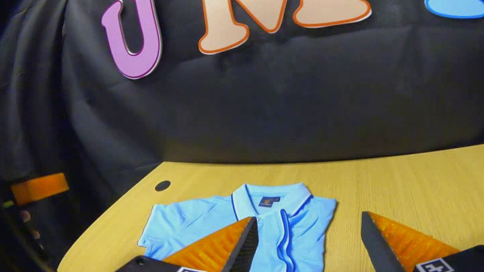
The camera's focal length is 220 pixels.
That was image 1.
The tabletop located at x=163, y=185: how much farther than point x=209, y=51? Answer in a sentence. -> Behind point x=209, y=51, at a greater camera distance, sits the tabletop located at x=163, y=185, by 184 millimetres.
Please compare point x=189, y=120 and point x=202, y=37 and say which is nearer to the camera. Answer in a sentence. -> Between point x=189, y=120 and point x=202, y=37, the one closer to the camera is point x=202, y=37.
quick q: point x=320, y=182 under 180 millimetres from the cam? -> No
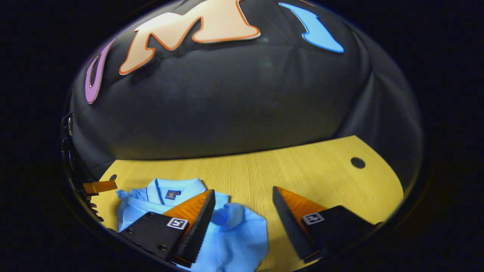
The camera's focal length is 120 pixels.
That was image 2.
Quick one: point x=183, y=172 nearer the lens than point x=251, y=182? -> No
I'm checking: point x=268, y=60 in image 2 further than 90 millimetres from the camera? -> Yes
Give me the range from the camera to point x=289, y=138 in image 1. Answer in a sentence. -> The camera sees point x=289, y=138 in image 1 at a depth of 483 millimetres.
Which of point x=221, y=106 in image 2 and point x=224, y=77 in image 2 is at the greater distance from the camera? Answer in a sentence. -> Measured from the camera, the farther of point x=221, y=106 in image 2 and point x=224, y=77 in image 2 is point x=221, y=106 in image 2.
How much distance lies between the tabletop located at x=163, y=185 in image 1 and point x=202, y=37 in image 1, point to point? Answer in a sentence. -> A straight line from the tabletop located at x=163, y=185 in image 1 to point x=202, y=37 in image 1 would be 473 millimetres long.
